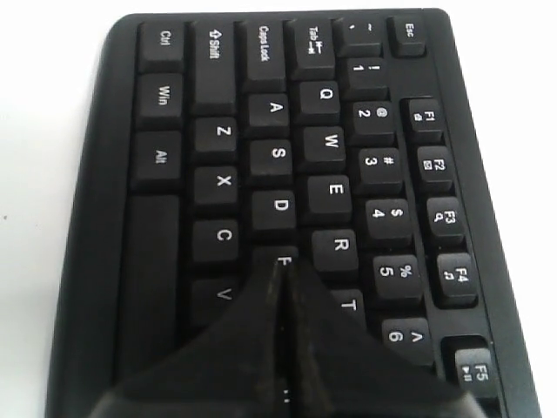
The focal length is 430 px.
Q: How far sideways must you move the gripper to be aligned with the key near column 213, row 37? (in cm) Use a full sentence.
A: The side offset from the fingertips to the key near column 213, row 37 works out to 2.5 centimetres to the left.
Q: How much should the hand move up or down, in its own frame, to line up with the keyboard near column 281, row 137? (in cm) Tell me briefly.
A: It's 3.8 centimetres up.
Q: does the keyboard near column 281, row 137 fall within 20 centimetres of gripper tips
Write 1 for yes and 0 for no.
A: 1
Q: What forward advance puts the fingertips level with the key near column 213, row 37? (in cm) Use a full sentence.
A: To be level with the key near column 213, row 37, the gripper must still advance 7.5 centimetres.
